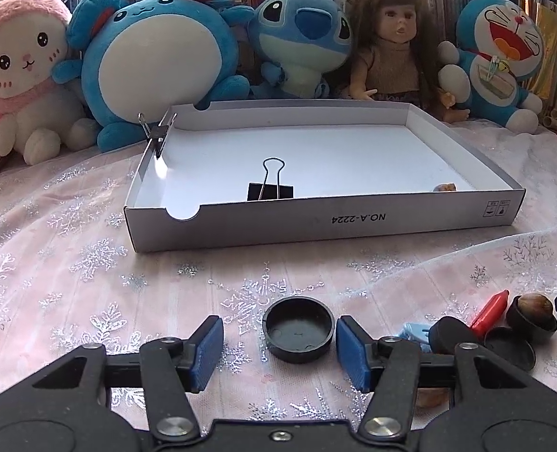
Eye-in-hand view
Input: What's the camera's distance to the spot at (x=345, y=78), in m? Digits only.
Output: 0.473
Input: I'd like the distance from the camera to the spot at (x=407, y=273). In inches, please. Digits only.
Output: 8.0
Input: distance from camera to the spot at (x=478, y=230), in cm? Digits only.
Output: 24.3
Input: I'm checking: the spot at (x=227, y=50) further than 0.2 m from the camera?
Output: yes
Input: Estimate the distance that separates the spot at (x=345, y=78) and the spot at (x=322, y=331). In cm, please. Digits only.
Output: 41.5
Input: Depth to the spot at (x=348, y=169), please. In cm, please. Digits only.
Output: 31.7
